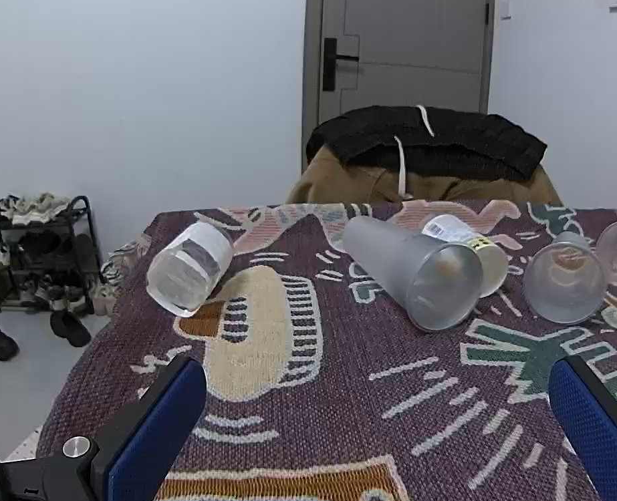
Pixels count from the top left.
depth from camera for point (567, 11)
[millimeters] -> 1071 mm or so.
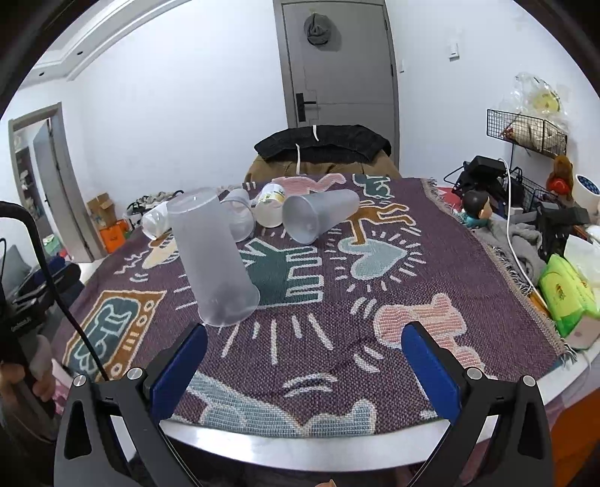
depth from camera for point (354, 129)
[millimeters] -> 710 mm or so.
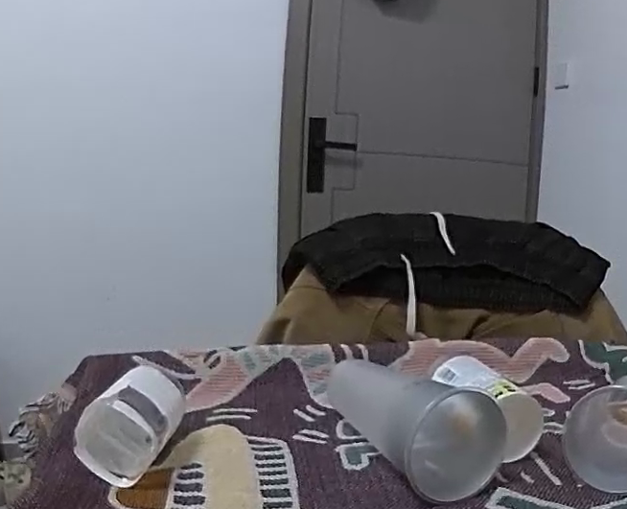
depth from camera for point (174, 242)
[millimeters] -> 1795 mm or so.
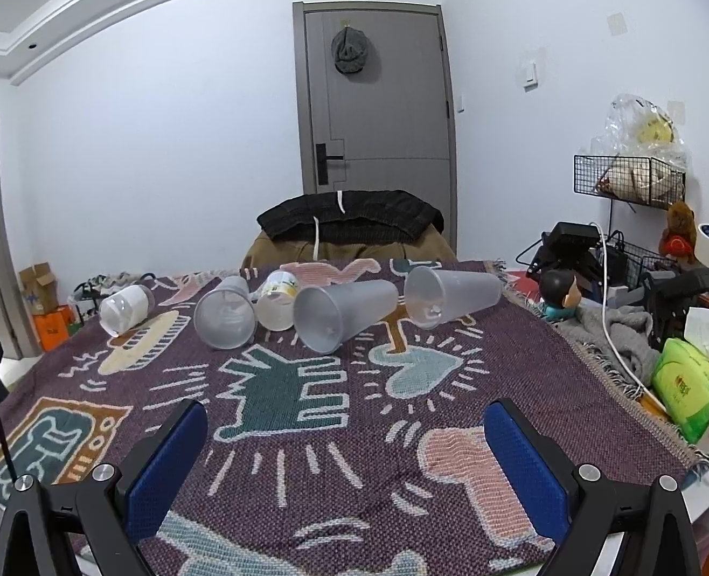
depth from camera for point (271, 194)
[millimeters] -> 1774 mm or so.
